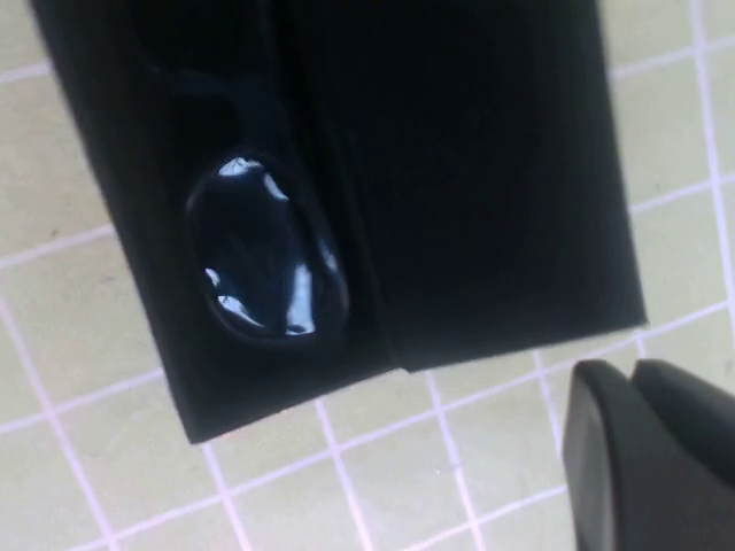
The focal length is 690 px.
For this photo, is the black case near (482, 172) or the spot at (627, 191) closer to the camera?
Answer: the black case near (482, 172)
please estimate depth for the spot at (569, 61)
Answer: approx. 17.7cm
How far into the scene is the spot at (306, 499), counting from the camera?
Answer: approx. 25.3cm
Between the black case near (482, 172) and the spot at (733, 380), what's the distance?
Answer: approx. 16.6cm
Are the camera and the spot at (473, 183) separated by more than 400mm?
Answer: no
